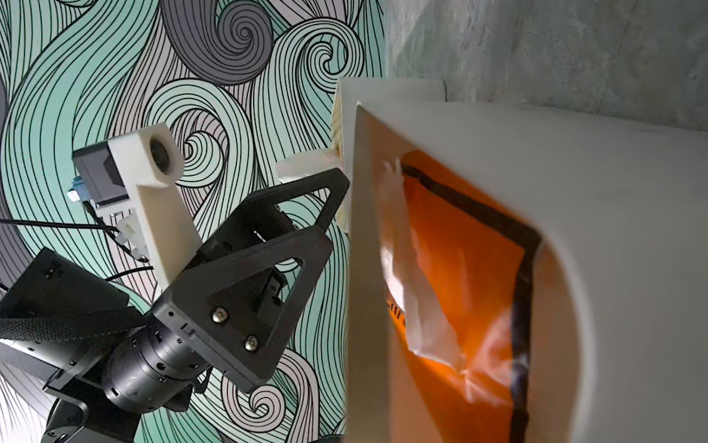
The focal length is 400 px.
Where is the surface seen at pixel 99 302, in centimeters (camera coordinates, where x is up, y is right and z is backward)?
(-5.2, -17.4, -27.2)

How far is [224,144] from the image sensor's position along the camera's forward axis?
2.345 feet

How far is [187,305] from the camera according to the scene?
202mm

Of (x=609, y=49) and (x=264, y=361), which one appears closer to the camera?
(x=609, y=49)

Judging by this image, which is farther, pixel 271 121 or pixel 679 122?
pixel 271 121

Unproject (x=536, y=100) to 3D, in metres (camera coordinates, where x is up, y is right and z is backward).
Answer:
(0.054, 0.088, -0.199)

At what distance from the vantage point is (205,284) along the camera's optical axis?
20.5 centimetres

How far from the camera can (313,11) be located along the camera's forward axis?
0.715 m

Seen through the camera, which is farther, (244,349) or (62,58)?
(62,58)

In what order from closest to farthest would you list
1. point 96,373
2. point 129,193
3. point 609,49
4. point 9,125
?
point 609,49, point 129,193, point 96,373, point 9,125

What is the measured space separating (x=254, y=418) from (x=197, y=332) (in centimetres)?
62.8

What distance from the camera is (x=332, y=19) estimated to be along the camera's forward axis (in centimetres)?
72.0

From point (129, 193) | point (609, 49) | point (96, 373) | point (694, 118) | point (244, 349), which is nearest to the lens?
point (694, 118)

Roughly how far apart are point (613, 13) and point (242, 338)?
209 millimetres

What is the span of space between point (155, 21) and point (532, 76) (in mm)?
682

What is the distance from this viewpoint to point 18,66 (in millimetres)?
667

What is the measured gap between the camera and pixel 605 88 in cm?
15.4

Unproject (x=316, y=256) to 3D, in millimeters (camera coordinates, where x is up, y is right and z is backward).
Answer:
(-18, -19, -214)

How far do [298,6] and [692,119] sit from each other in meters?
0.697

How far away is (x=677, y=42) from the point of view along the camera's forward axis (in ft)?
0.408

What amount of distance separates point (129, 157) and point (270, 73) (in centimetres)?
52.2

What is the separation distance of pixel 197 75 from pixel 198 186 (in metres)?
0.175

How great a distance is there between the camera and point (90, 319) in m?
0.262
